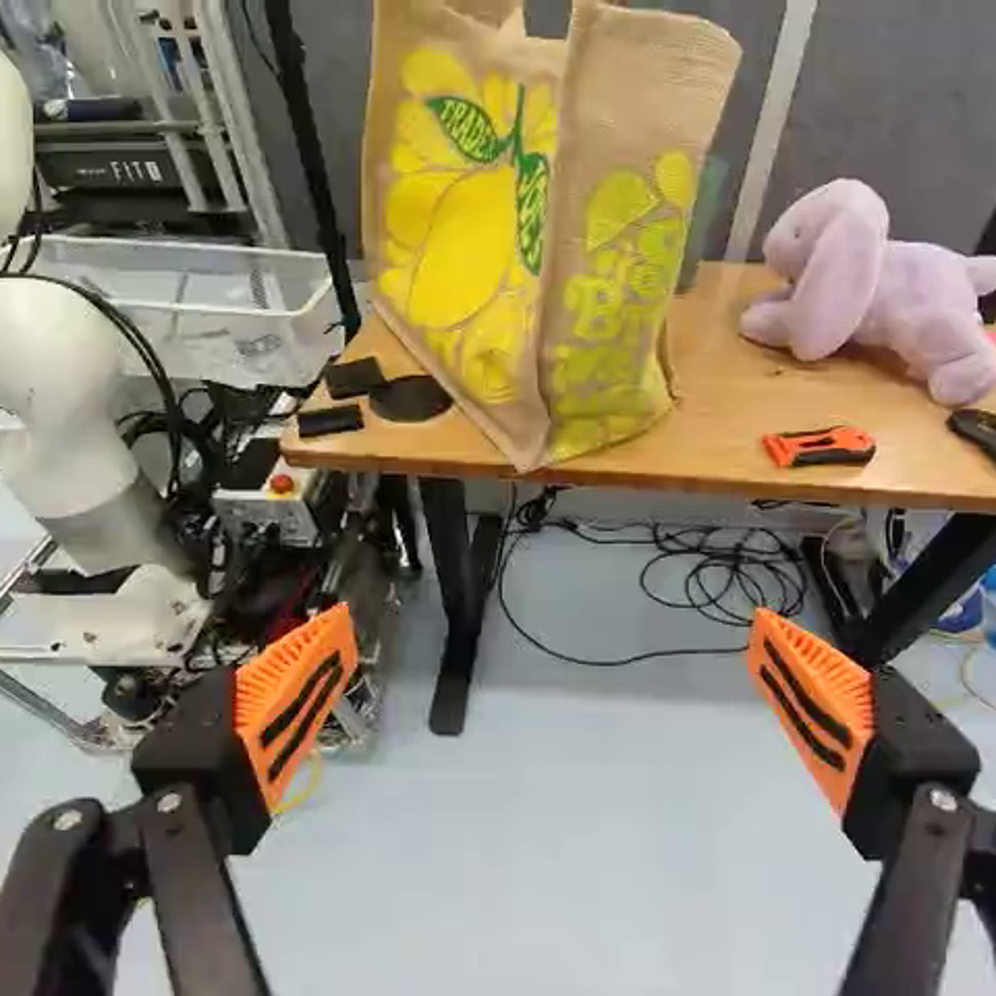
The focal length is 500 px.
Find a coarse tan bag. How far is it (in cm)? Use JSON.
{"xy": [534, 164], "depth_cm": 44.8}
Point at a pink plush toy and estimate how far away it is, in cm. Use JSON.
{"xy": [866, 289], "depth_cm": 56.0}
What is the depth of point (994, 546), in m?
0.778
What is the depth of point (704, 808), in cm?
91.0
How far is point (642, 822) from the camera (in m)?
0.888
